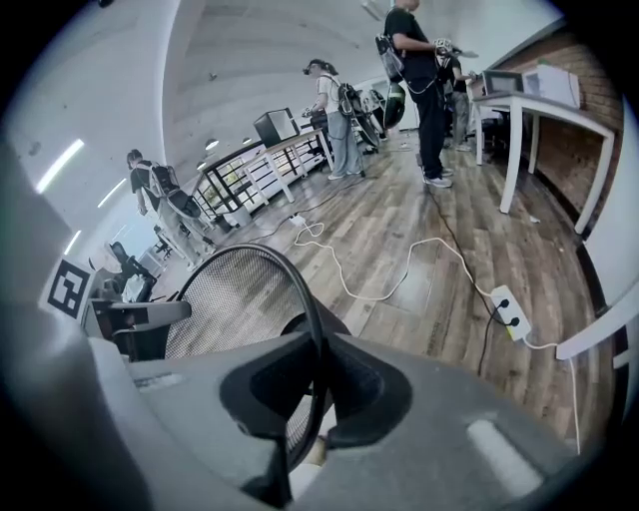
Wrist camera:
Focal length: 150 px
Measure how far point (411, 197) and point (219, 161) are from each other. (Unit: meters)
Somewhere around 2.6 m.

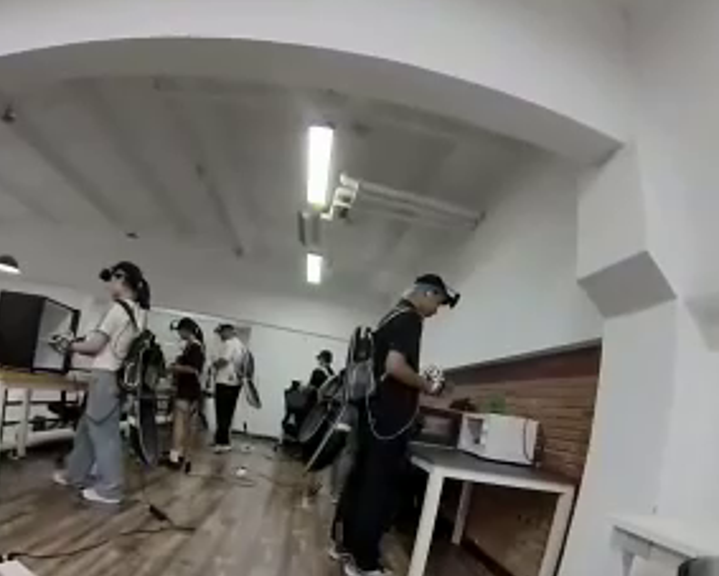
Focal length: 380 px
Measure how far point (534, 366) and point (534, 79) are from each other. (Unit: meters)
Somewhere around 1.6 m.

